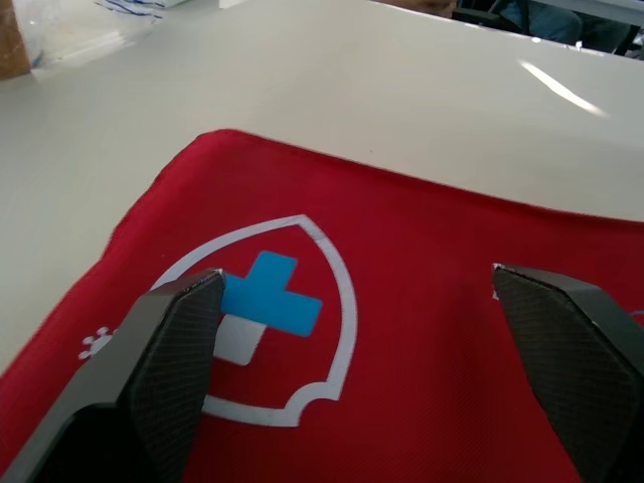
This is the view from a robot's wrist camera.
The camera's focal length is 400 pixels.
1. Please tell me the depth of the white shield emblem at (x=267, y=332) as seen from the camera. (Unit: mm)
104 mm
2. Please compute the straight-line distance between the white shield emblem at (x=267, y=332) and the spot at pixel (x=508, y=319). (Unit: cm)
6.0 cm
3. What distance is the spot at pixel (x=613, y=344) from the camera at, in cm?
6.1 cm
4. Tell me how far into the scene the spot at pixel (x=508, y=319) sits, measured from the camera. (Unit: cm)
9.4 cm
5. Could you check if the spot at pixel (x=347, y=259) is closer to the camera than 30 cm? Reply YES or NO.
YES
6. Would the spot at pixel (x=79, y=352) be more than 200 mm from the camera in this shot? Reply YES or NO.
NO
